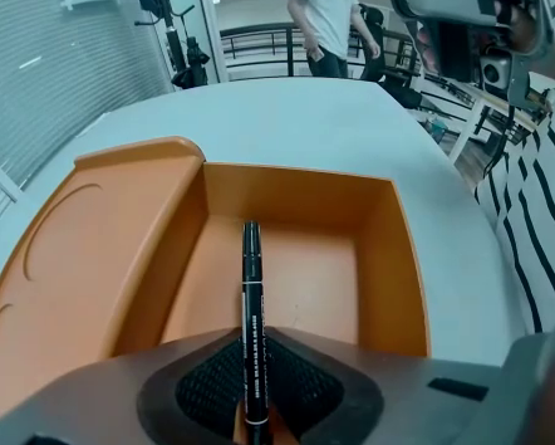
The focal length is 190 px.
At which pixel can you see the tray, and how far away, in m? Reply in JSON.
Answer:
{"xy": [359, 279], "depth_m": 0.126}

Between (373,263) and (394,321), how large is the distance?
0.139ft

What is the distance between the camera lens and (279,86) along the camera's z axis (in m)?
0.425

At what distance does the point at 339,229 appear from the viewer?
15.1 centimetres

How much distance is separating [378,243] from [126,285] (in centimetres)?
14.1

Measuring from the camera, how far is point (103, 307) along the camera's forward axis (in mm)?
59

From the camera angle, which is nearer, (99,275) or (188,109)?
(99,275)

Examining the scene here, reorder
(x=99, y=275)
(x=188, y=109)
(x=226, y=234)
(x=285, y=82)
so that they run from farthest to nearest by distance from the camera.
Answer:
(x=285, y=82), (x=188, y=109), (x=226, y=234), (x=99, y=275)

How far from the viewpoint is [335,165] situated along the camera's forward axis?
21.0 cm

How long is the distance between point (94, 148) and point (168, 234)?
488 millimetres

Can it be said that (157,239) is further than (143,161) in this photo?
No

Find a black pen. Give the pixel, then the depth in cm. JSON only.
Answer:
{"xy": [251, 317], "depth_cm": 9.8}

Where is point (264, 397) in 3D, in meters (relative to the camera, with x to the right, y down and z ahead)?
(-0.005, 0.095, 0.079)

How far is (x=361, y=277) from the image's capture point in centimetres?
12.7

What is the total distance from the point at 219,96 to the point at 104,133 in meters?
0.344

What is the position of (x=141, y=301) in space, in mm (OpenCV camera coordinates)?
(-66, 38, 75)

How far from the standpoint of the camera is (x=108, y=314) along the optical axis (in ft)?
0.190

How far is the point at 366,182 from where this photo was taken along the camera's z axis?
119mm

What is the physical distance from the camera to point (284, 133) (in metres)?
0.260
